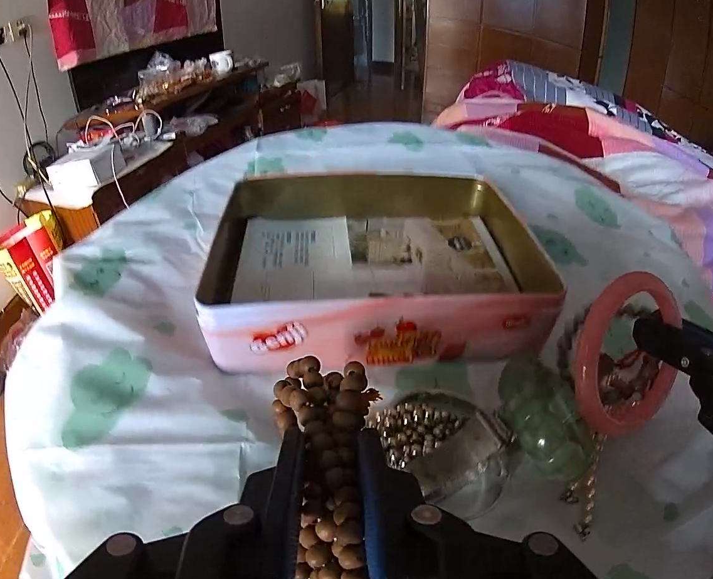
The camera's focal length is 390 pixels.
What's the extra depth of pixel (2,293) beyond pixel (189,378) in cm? Compared with pixel (189,378), pixel (2,293) is farther from the lens by 74.3 cm.
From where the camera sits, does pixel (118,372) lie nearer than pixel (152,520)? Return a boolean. false
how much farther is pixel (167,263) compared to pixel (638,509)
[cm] The extra depth of pixel (167,263) over pixel (638,509) is 13.1 cm.
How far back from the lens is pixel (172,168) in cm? Along the camera's viewing axis, pixel (172,168) is 117.0 cm out.
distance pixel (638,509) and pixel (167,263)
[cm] Measured point to point, pixel (638,509) and pixel (167,263) are 33.2 cm apart.
